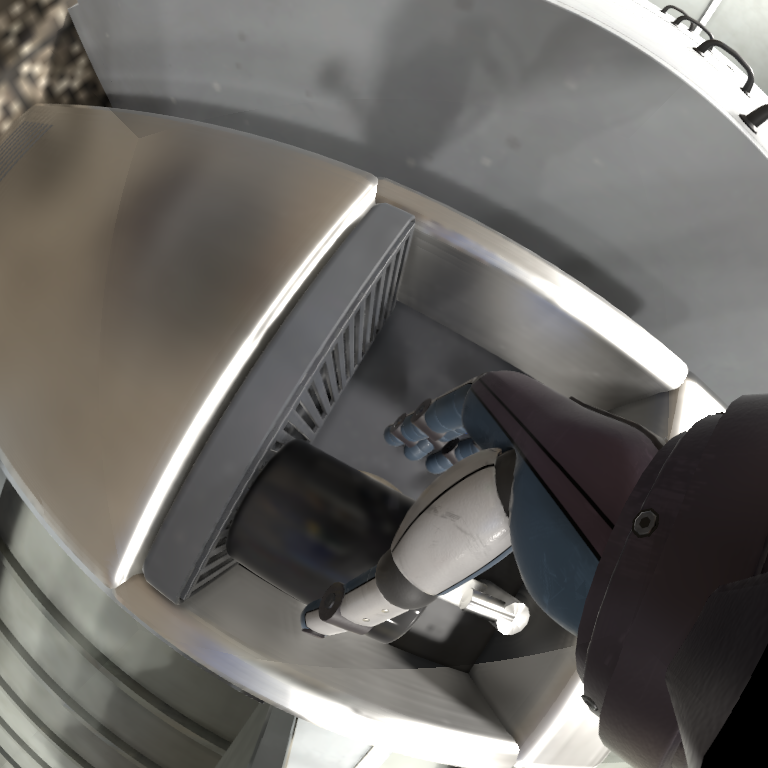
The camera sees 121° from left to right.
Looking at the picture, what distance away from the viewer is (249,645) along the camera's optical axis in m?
0.14

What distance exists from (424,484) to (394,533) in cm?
11.7

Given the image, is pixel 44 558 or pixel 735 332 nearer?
pixel 735 332

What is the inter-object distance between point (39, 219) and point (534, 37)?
0.41 meters

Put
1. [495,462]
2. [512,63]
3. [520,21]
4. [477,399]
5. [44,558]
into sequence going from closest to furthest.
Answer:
[495,462]
[477,399]
[520,21]
[512,63]
[44,558]

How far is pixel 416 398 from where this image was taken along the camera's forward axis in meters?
0.28

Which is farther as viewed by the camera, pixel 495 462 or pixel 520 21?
pixel 520 21

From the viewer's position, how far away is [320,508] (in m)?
0.15

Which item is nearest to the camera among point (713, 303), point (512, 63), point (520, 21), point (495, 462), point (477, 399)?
point (495, 462)

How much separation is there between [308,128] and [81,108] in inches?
11.45

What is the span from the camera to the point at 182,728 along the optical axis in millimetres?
395

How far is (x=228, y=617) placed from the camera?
156 mm

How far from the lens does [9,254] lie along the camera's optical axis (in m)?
0.17

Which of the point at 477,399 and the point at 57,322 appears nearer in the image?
the point at 477,399

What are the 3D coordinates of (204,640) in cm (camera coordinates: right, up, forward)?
(-9.0, -12.8, 13.4)

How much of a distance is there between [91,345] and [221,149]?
16.2 centimetres

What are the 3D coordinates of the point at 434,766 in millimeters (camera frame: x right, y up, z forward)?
(102, -769, 432)

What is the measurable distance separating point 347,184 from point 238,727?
852mm

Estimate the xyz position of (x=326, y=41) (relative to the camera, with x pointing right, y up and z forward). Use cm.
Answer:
(-5.2, 30.8, 22.0)

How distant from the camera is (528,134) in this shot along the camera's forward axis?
0.765 ft

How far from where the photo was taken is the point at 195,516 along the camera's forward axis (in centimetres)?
13.6

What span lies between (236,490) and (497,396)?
11.4 cm

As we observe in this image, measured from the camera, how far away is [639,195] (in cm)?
22.0
